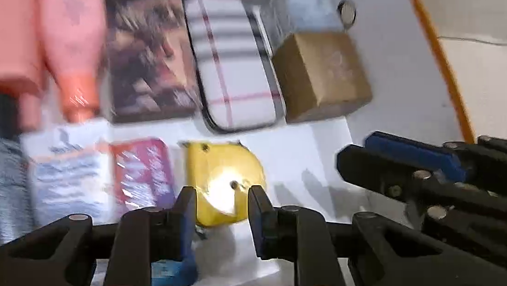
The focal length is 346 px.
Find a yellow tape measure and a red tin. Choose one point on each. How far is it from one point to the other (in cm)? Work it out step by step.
Yellow tape measure: pixel (225, 164), depth: about 17.7 cm
Red tin: pixel (142, 173), depth: about 19.2 cm
Difference across the image: about 4.8 cm
Depth difference = 19.2 - 17.7 = 1.5 cm
Total distance = sqrt(difference across the image^2 + depth difference^2) = sqrt(4.8^2 + 1.5^2) = 5.0 cm
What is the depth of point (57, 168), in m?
0.179
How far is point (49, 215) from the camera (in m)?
0.166
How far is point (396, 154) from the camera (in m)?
0.161
